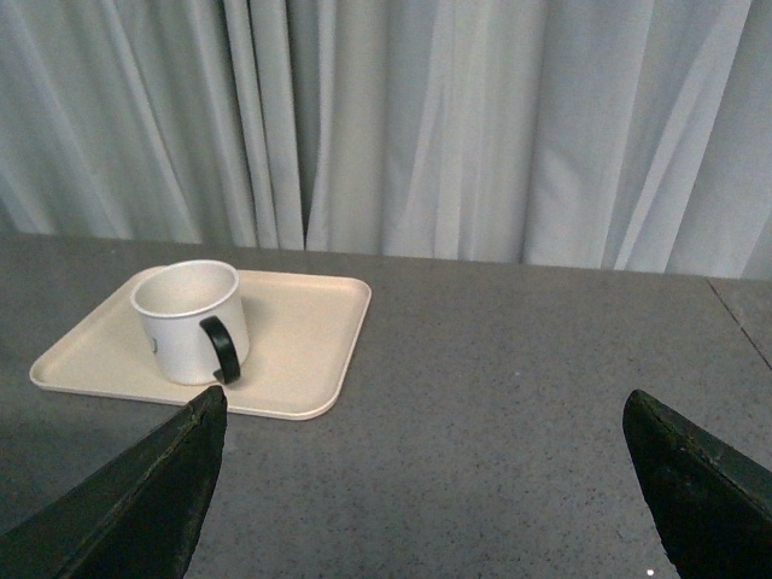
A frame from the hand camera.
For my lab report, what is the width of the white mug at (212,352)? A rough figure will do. Probably around 0.08 meters.
